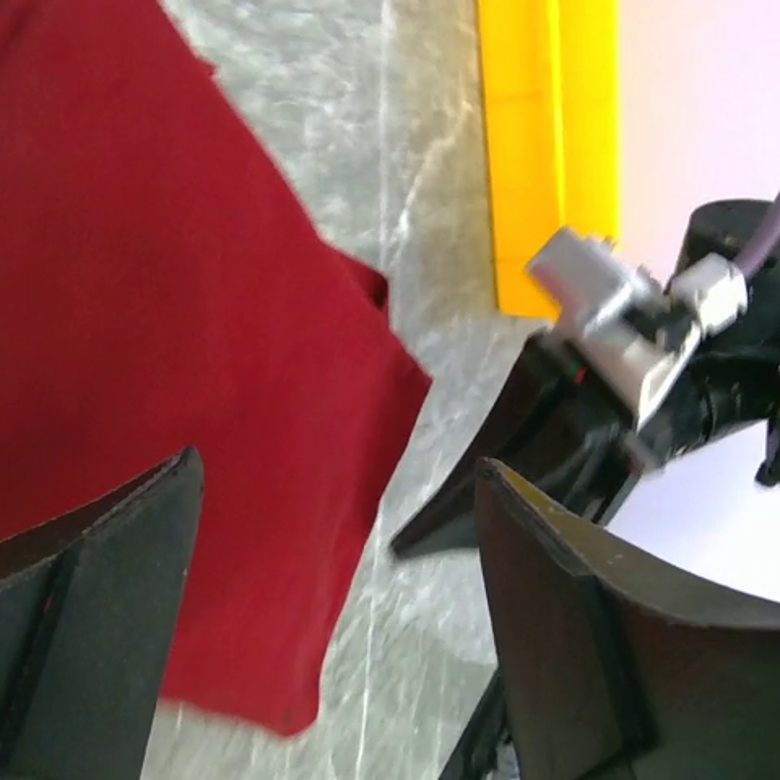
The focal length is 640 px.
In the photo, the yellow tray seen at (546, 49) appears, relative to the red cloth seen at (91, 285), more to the right.
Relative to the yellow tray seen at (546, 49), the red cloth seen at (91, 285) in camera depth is closer.
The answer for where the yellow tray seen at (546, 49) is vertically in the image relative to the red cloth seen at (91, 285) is up.
